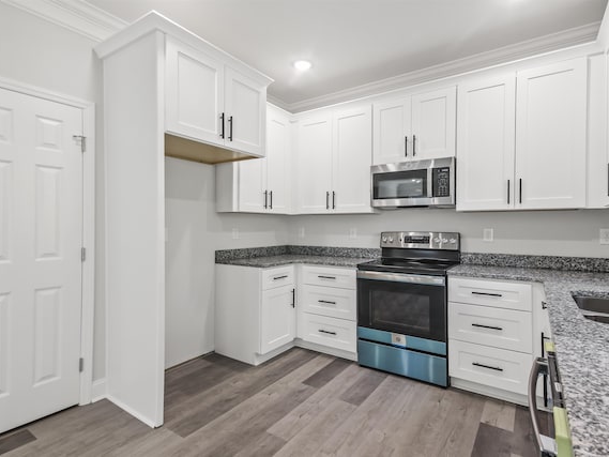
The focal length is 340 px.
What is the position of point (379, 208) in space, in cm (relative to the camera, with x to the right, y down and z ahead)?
(75, -20, 336)

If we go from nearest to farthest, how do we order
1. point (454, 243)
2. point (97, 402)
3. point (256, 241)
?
1. point (97, 402)
2. point (454, 243)
3. point (256, 241)

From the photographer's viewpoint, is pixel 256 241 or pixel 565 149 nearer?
pixel 565 149

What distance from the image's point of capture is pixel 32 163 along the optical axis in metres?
2.21

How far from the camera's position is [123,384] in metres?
2.41

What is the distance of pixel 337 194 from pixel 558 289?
209cm

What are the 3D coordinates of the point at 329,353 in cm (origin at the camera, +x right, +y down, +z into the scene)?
(25, 122, 334)

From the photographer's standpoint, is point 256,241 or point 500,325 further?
point 256,241

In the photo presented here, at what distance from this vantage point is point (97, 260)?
8.24 feet

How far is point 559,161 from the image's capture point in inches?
94.3

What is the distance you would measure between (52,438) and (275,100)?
11.6 feet

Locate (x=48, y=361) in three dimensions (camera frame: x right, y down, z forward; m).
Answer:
(-1.65, 0.86, 2.29)

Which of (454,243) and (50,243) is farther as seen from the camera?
(454,243)

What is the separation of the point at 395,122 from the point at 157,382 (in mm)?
2776

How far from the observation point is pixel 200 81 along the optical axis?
240cm

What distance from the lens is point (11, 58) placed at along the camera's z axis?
2124 mm

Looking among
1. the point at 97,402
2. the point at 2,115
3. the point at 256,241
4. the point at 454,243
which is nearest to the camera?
the point at 2,115

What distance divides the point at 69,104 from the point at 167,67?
757mm

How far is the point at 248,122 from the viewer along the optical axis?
2794 millimetres

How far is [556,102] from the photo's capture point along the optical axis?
7.86 ft

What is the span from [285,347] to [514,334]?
6.69 ft

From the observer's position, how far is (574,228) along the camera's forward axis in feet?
8.61

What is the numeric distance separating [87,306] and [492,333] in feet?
9.48
